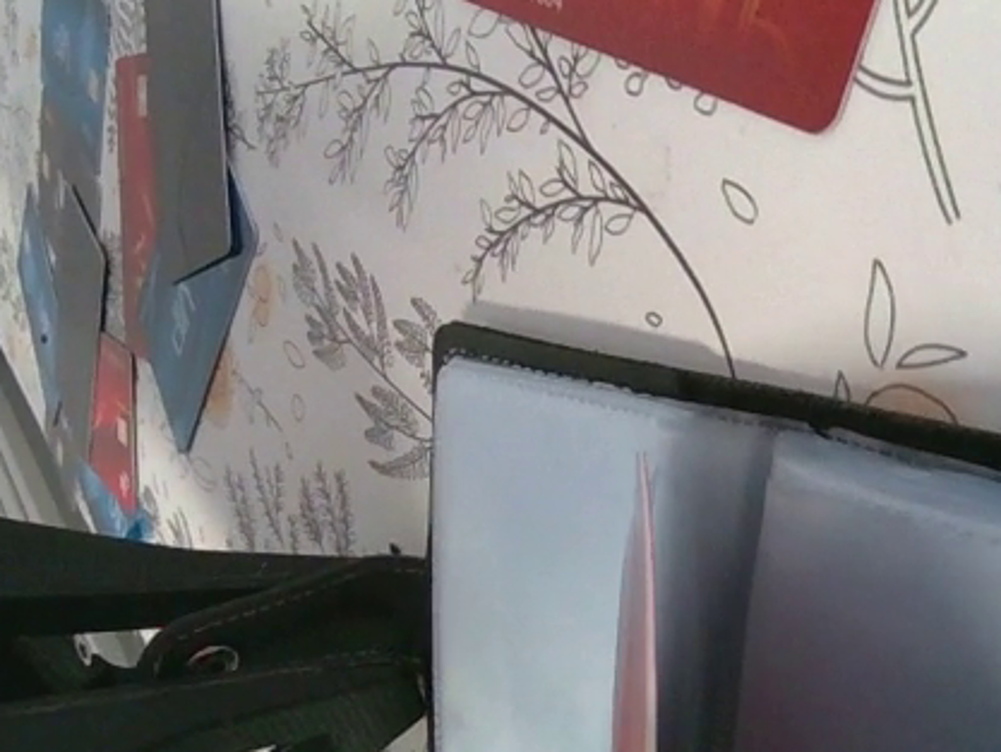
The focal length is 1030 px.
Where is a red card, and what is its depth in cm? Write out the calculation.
Pixel: (130, 70)
Endpoints: (132, 56), (143, 356)
Size in pixels = √((143 − 132)² + (356 − 56)²) = 300 px
True size ≈ 8.5 cm
Depth = focal length × true size ÷ size in pixels = 1030 × 8.5 ÷ 300 = 29.2 cm
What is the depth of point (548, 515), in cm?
14.2
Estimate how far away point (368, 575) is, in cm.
18.1
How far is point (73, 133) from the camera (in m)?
0.351
